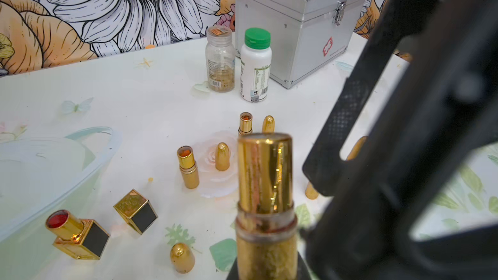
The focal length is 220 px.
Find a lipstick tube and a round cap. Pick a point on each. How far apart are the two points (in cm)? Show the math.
Lipstick tube: at (256, 204), depth ≈ 6.0 cm
Round cap: at (256, 35), depth ≈ 32.9 cm
Gap across the image ≈ 17.0 cm
Depth gap = 32.9 − 6.0 = 26.9 cm
Total distance = √(gap across the image² + depth gap²) = √(17.0² + 26.9²) = 31.8 cm
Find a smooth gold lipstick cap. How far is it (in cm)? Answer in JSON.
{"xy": [222, 152], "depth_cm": 27.7}
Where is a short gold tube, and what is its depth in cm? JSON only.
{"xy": [185, 151], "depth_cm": 23.9}
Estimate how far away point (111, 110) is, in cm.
34.7
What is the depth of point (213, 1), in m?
0.54
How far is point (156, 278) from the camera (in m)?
0.21
